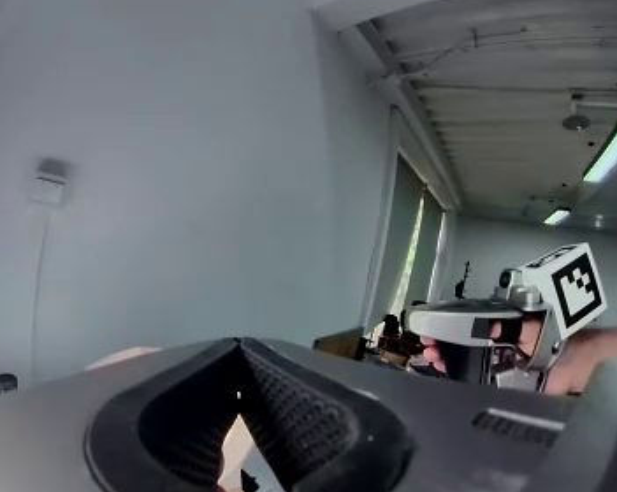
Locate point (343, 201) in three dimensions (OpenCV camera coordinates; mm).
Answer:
(204, -252, 1524)

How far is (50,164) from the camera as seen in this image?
40.5cm

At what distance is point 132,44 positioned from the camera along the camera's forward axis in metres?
0.488

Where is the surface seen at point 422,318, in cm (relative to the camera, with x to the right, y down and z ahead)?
(11.1, 7.0, 25.7)

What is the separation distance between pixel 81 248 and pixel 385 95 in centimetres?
219.3

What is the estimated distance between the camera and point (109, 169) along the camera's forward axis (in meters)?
0.528

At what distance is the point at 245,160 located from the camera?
89.2 cm

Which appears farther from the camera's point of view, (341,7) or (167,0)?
(341,7)

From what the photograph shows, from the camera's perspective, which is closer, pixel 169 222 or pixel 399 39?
pixel 169 222

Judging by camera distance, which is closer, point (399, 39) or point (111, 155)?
point (111, 155)

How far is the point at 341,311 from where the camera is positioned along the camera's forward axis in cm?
173.5

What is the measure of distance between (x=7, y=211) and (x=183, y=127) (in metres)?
0.530

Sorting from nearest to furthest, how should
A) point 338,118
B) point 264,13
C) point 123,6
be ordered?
point 123,6
point 264,13
point 338,118

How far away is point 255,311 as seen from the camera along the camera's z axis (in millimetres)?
1065

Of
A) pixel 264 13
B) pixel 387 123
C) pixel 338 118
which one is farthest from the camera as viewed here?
pixel 387 123

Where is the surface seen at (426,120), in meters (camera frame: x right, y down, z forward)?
(1.246, -1.229, 2.529)

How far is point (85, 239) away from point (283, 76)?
975 millimetres

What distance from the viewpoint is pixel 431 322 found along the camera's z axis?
0.253 metres

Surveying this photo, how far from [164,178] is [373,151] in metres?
1.508

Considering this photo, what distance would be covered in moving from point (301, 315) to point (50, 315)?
108.0cm

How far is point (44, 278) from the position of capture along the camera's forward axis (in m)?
0.438

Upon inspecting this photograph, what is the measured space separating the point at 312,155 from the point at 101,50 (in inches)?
37.66

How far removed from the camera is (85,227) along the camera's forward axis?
504 mm
